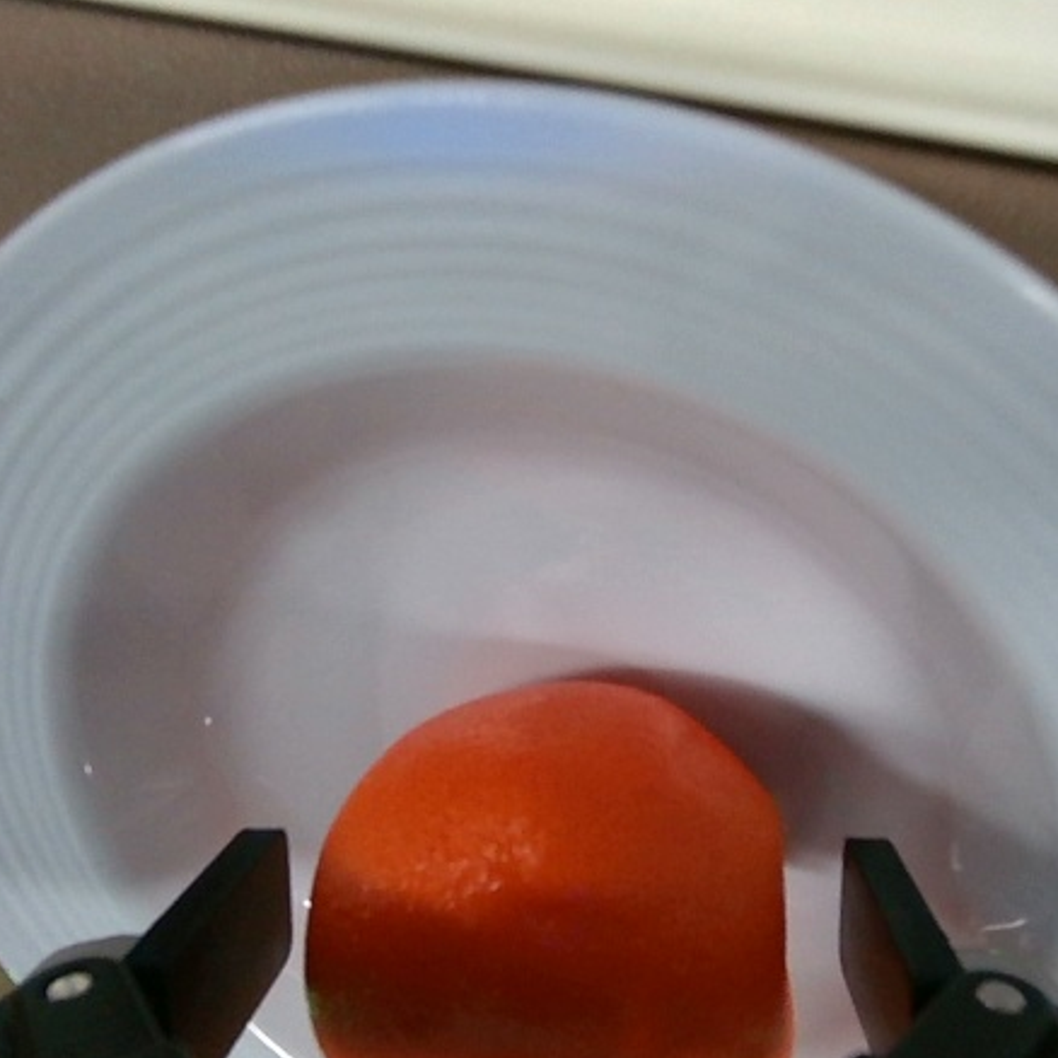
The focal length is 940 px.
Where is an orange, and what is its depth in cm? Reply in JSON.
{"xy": [547, 887], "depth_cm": 11.5}
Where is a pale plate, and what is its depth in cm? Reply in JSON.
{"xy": [573, 262], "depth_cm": 10.4}
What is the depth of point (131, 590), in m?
0.15
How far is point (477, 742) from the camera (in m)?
0.13
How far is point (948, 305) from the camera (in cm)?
9.5
